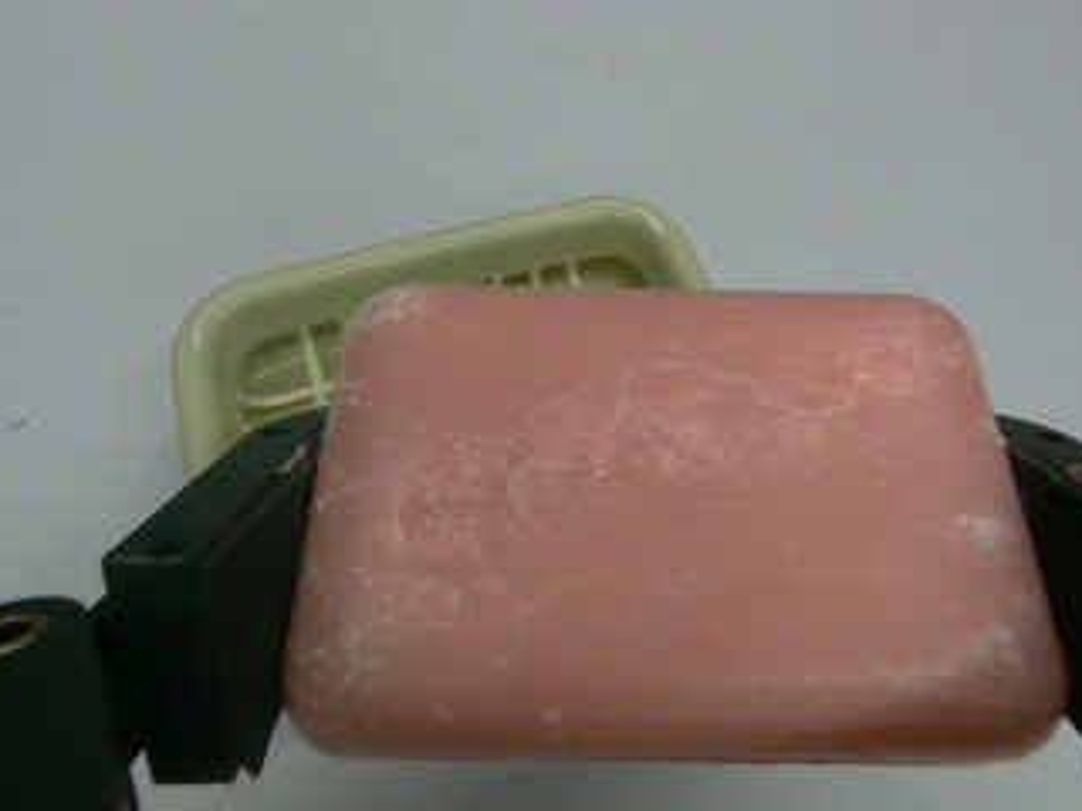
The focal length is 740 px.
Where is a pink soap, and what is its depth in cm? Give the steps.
Pixel: (671, 549)
Edge pixels: (314, 520), (1024, 528)
Span in the image = √((1024 − 314)² + (528 − 520)²) = 710 px
Real span ≈ 7.0 cm
Depth = focal length × real span / span in the image = 740 × 7.0 / 710 = 7.3 cm
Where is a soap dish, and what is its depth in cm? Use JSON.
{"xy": [258, 336], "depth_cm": 17.2}
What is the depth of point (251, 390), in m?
0.173
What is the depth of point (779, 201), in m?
0.231
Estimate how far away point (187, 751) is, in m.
0.066
